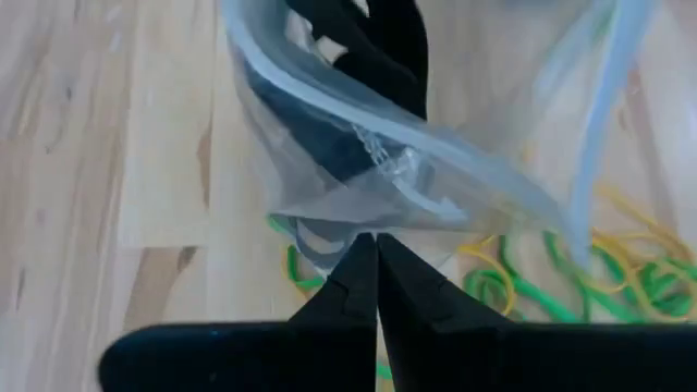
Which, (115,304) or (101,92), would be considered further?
(101,92)

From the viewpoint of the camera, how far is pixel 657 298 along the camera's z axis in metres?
0.200

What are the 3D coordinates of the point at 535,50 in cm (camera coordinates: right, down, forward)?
(12.5, -9.6, 23.5)

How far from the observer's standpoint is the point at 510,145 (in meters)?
0.216

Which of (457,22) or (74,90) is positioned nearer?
(74,90)

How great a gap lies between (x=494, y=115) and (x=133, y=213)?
21.3 cm

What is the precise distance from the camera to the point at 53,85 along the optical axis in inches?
7.50

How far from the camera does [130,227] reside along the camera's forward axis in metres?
0.178

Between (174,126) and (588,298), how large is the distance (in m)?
0.249

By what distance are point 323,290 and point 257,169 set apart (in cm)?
13.5

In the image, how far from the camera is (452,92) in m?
0.220

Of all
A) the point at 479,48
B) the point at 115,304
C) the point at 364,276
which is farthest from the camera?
the point at 479,48

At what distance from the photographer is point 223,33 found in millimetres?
210

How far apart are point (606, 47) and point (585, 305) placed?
176 mm

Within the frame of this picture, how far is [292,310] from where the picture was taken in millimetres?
178

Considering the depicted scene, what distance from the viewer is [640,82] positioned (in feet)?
0.785

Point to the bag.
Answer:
(370, 142)

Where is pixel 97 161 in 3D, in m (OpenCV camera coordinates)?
(-0.131, -0.017, 0.184)
